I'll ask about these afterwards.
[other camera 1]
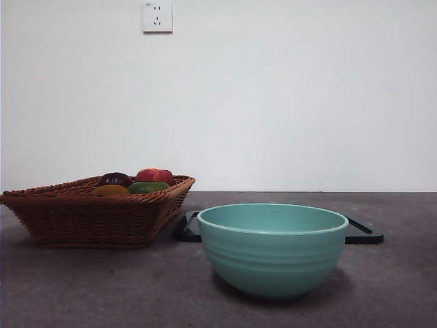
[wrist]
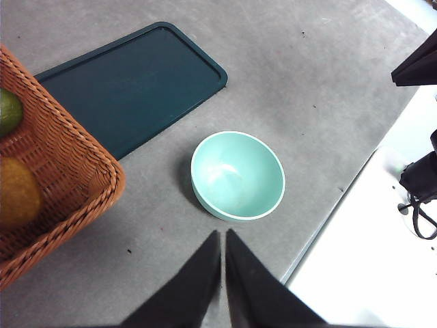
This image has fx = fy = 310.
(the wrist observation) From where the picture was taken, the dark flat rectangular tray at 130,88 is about 45.5 centimeters away.
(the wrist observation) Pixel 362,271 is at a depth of 42.1 centimeters.
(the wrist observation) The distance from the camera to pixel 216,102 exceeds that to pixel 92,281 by 17.1 centimeters.
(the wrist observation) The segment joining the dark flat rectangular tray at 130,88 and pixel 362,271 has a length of 41.3 centimeters.
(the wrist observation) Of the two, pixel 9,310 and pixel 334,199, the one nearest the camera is pixel 9,310.
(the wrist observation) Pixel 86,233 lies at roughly 34.5 centimeters from the camera.
